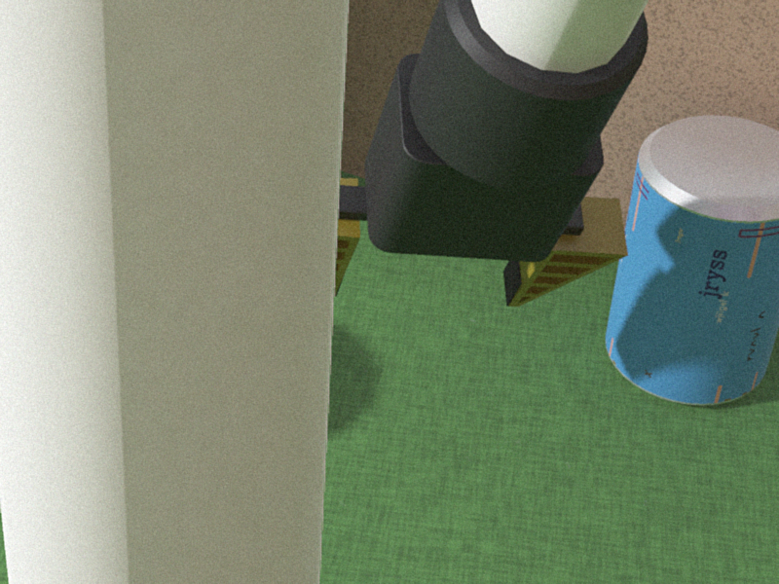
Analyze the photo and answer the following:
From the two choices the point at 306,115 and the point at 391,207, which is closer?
the point at 306,115

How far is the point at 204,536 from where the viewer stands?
0.183m

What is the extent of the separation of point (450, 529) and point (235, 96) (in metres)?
0.420

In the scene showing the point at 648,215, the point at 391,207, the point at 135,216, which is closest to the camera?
the point at 135,216

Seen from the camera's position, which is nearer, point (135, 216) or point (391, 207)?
point (135, 216)

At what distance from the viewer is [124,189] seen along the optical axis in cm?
15.5

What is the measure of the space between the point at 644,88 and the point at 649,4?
1.63 inches

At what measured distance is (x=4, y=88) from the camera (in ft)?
0.504

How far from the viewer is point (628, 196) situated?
66.5 cm

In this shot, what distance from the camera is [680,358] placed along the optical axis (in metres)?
0.592

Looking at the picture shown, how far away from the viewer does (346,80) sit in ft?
2.310

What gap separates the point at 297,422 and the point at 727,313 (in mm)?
416

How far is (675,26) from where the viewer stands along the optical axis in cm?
60.2

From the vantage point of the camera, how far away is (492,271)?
68.1 cm

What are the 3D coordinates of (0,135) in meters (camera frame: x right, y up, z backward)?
(-0.045, 0.018, -0.158)

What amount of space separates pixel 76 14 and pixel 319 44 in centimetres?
2.9

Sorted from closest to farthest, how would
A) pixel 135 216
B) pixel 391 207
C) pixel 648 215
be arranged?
1. pixel 135 216
2. pixel 391 207
3. pixel 648 215

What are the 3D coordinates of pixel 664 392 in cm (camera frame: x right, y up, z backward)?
(12.1, -4.4, -60.7)

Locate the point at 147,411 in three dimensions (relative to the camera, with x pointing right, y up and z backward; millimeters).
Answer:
(-30, -15, -171)

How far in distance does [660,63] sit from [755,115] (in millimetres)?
47

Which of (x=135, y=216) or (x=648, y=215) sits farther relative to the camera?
(x=648, y=215)

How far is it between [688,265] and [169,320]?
424 mm

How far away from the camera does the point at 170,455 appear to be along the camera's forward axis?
0.576 feet
